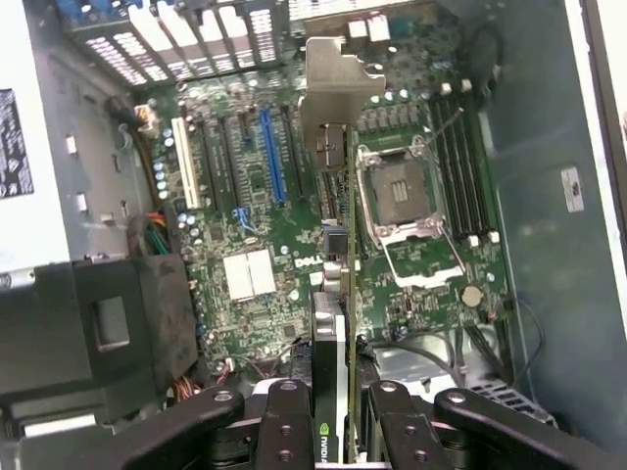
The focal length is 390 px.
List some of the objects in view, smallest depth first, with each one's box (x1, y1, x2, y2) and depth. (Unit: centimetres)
- metal computer case: [439, 0, 627, 451]; 27.8 cm
- green motherboard: [146, 17, 507, 359]; 37.4 cm

